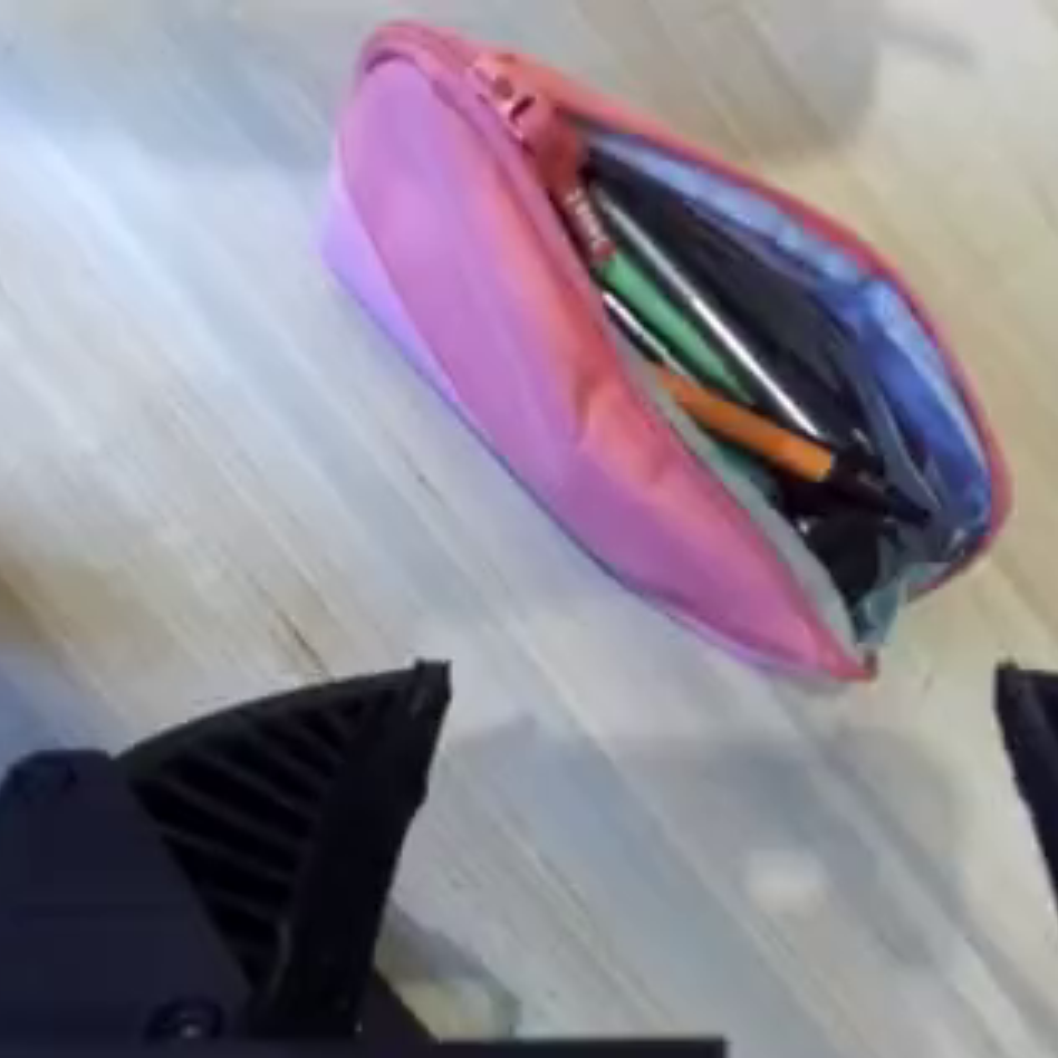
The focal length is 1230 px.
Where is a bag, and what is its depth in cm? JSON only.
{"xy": [477, 132], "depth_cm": 31.1}
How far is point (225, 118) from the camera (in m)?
0.390
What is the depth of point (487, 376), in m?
0.354
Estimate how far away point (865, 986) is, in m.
0.414
